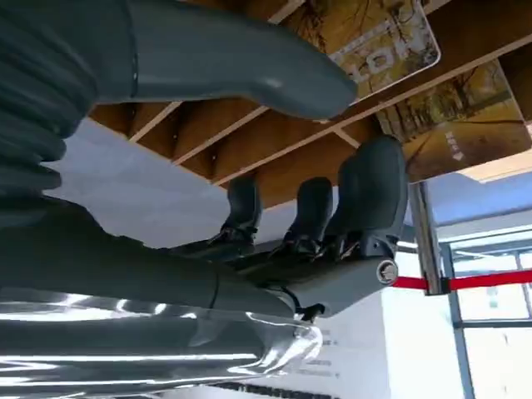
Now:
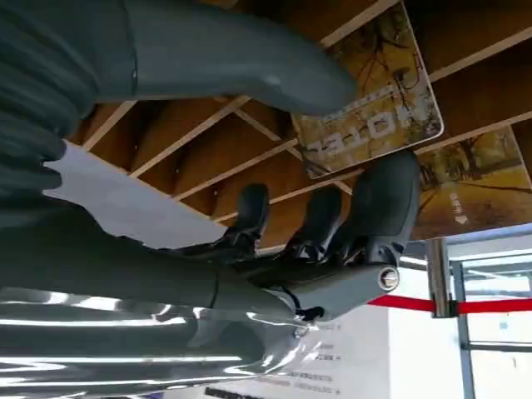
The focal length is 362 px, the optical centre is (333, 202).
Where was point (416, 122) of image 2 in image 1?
[414, 53]
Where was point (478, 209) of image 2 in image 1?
[473, 144]
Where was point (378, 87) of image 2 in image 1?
[375, 24]
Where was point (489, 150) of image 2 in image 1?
[481, 87]
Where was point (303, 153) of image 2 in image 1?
hidden
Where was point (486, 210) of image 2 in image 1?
[481, 144]
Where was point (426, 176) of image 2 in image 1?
[422, 119]
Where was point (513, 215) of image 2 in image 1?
[507, 146]
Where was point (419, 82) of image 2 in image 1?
[414, 14]
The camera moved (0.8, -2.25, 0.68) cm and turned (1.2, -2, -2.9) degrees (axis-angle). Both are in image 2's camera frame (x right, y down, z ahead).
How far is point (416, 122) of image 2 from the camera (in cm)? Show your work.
Same point in image 1: (414, 53)
Lens distortion: small
Without the rotation = (414, 53) rotated by (-1.2, 2, 2.9) degrees = (434, 65)
Parallax in y = 65 − 122 = -57 px
Pixels from centre = 65 − 202 = -137 px
Depth = (focal length × move down − pixels from centre × move ahead) / parallax = (362 × (-2.25) − (-137) × 0.68) / (-57) = (-814.5 − (-93.16)) / (-57) = -721.34 / (-57) = 12.7 cm
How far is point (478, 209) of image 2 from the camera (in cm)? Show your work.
Same point in image 1: (473, 144)
Lens distortion: small
Without the rotation = (473, 144) rotated by (-1.2, 2, 2.9) degrees = (490, 159)
Parallax in y = 159 − 209 = -50 px
Pixels from centre = 159 − 202 = -43 px
Depth = (focal length × move down − pixels from centre × move ahead) / parallax = (362 × (-2.25) − (-43) × 0.68) / (-50) = (-814.5 − (-29.24)) / (-50) = -785.26 / (-50) = 15.7 cm
